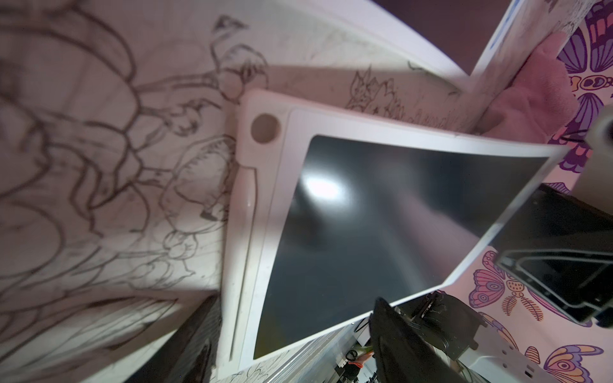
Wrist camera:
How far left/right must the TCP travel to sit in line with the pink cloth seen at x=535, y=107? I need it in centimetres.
right: 25.8 cm
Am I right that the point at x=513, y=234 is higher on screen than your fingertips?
yes
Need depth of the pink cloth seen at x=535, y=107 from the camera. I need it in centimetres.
approx. 23.1 cm
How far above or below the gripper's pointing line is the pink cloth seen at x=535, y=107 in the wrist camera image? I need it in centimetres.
up: 5.6 cm
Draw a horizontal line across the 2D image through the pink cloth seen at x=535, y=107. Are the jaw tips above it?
no
